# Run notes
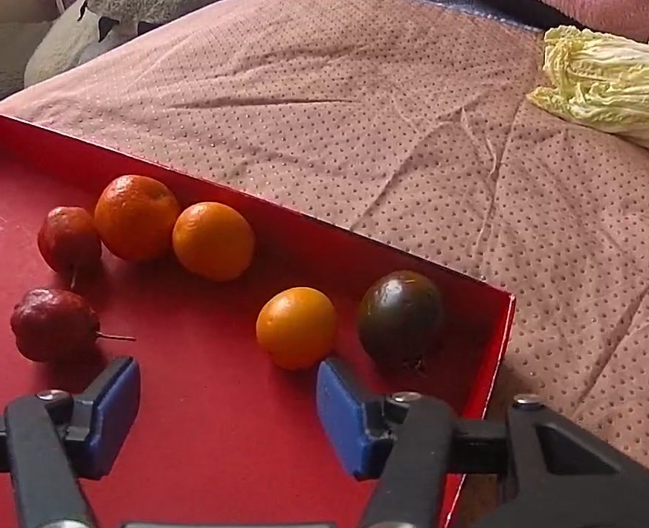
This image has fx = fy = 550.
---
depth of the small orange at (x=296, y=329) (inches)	8
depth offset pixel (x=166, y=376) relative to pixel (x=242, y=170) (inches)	-4
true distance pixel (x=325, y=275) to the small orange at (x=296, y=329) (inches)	2
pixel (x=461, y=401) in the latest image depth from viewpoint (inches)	8
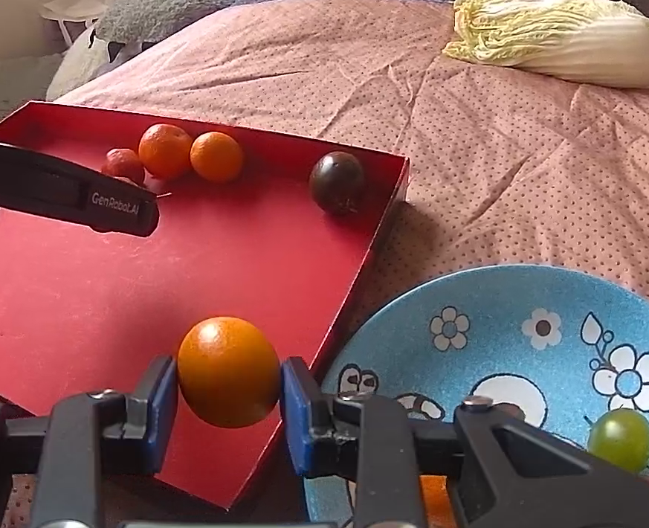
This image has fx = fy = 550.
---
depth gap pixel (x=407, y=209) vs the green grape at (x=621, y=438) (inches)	6
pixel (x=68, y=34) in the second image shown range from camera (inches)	48
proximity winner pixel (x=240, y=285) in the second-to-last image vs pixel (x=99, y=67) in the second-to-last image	pixel (x=240, y=285) in the second-to-last image
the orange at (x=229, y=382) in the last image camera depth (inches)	5
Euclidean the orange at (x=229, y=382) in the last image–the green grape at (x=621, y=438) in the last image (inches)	7
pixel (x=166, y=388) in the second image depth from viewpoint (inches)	4
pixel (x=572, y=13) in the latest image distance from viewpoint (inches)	17
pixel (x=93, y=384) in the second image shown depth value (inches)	10
